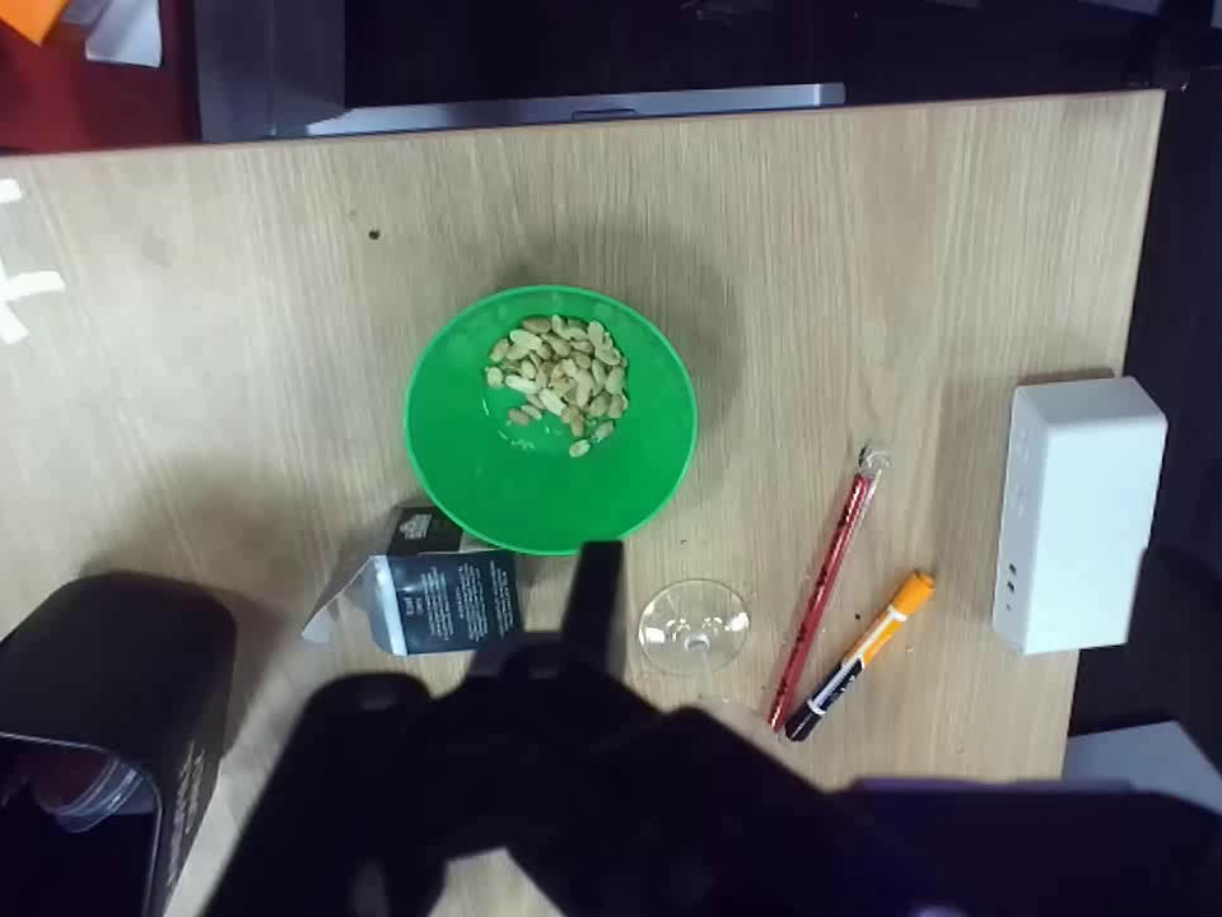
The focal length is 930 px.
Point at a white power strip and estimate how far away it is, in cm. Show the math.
Position in the image: (1086, 517)
Edges: (1066, 652), (1092, 380)
Span in pixels = √((1092 − 1066)² + (652 − 380)²) = 273 px
True span ≈ 18.4 cm
Depth = focal length × true span / span in pixels = 930 × 18.4 / 273 = 62.7 cm
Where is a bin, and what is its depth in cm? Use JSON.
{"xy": [139, 636], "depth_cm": 51.3}
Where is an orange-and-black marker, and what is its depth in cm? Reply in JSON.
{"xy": [861, 655], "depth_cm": 68.0}
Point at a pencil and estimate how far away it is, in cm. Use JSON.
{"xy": [819, 596], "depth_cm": 66.2}
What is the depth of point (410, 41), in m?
1.162
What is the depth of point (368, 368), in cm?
54.5
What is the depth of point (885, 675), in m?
0.705
